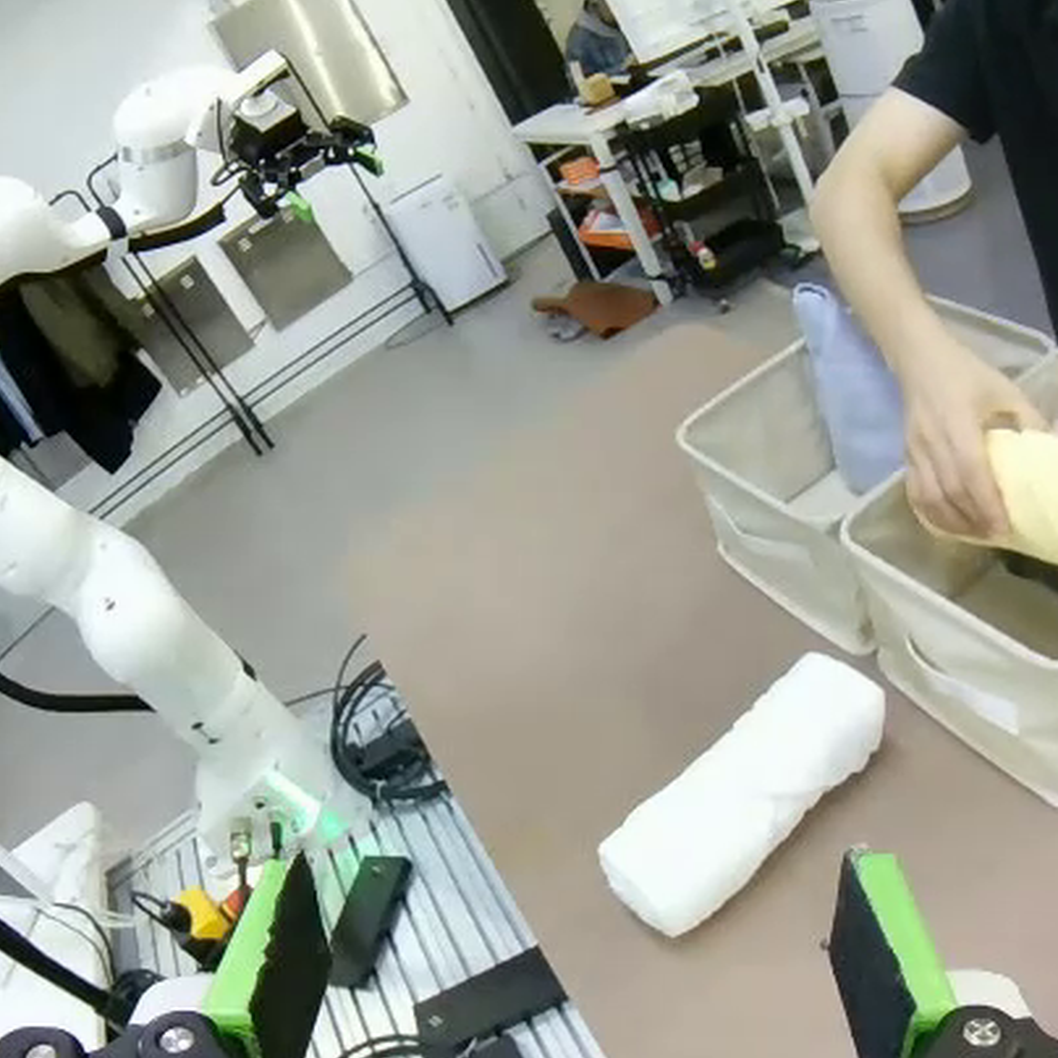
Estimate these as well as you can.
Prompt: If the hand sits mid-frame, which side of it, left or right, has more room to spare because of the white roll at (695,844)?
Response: Left

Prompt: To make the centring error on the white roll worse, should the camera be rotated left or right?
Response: Left

